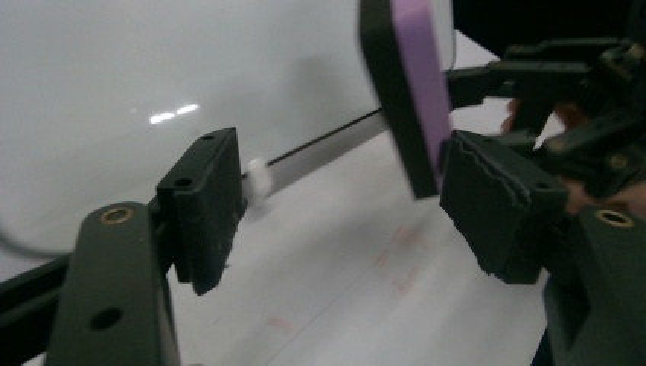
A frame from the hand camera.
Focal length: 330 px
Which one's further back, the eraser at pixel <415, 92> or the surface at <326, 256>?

The surface at <326, 256>.

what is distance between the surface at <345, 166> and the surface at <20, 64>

19.5 cm.

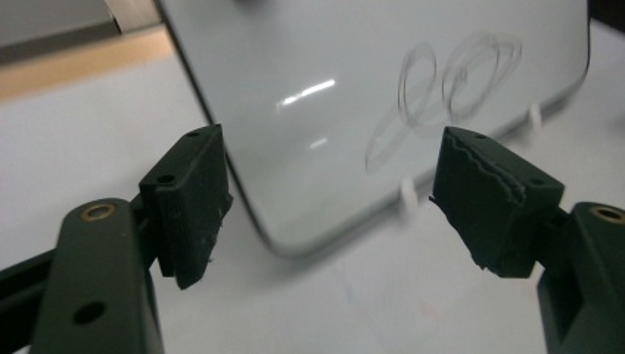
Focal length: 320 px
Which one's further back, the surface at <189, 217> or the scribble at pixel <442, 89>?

The scribble at pixel <442, 89>.

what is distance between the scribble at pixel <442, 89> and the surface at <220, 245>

21.3 cm.

